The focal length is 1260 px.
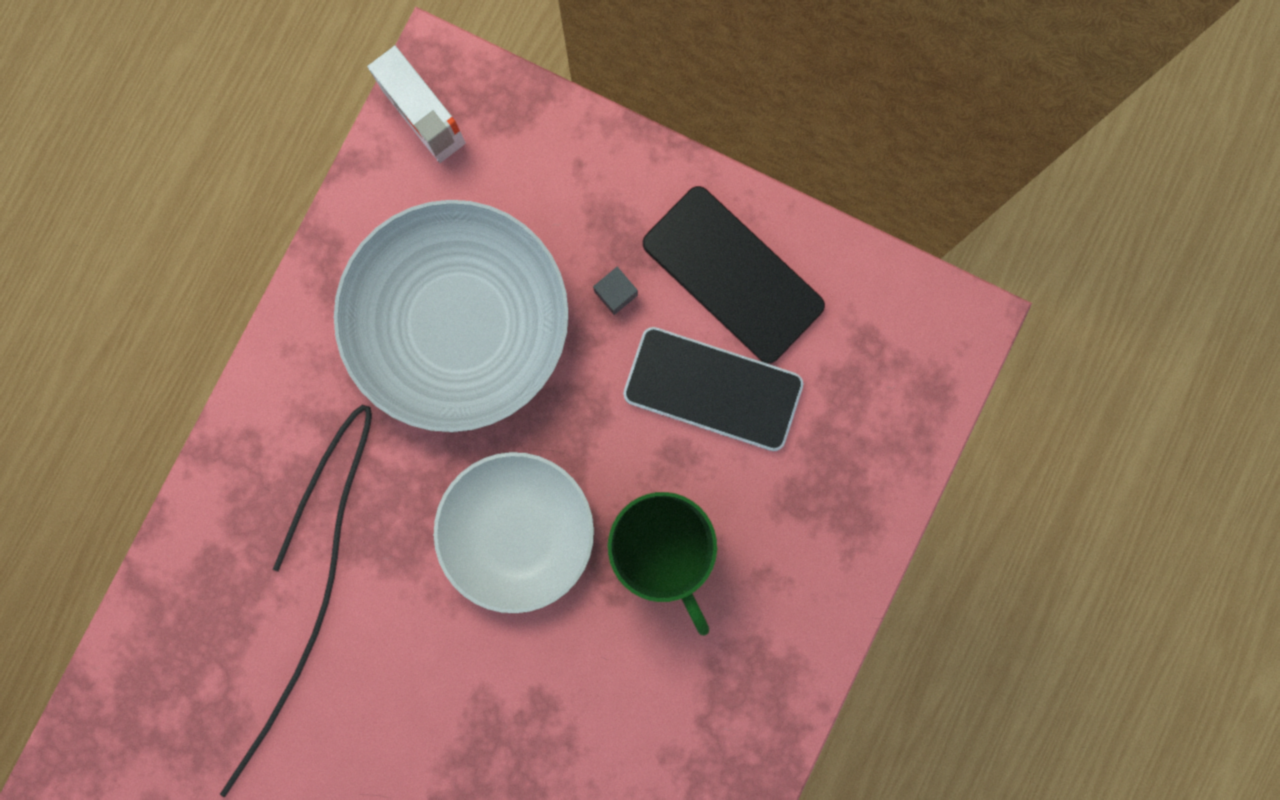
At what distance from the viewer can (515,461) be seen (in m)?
1.04

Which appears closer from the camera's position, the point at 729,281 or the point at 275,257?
the point at 729,281

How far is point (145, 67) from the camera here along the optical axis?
6.495 ft

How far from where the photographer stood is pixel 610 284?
1.05 metres

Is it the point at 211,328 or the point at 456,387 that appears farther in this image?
the point at 211,328

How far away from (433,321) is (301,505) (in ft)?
0.62

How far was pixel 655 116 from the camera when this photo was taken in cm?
186.8

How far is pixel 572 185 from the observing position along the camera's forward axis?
108.6 cm

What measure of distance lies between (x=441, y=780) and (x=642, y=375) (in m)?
0.37

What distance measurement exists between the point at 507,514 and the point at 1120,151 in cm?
133.9

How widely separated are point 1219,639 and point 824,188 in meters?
0.90

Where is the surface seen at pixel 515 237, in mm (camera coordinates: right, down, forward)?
(-104, -135, 1050)

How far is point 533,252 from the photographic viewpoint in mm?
1047

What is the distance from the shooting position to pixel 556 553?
1.05 m

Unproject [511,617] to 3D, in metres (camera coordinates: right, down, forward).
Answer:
(-0.107, 0.181, 1.053)

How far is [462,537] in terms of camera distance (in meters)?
1.05

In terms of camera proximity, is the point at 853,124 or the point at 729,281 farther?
the point at 853,124
